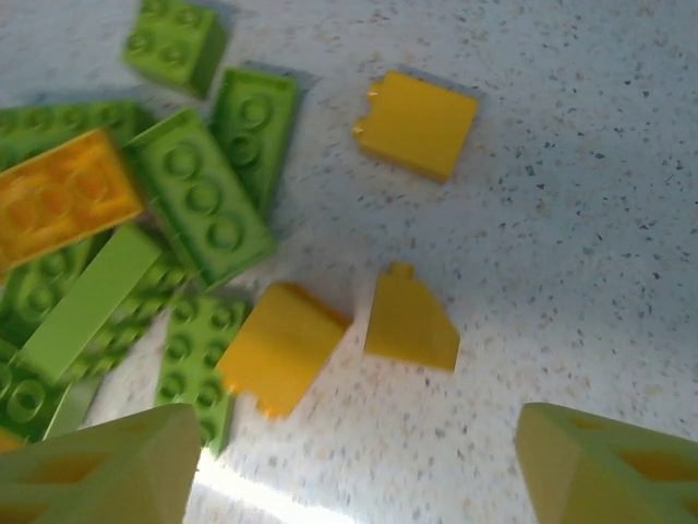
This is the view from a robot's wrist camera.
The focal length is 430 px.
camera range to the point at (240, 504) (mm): 179
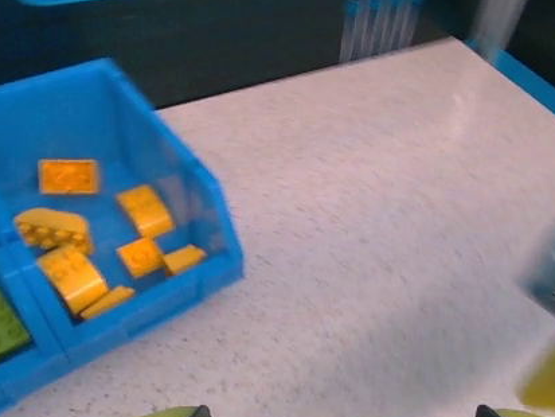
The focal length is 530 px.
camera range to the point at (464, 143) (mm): 663
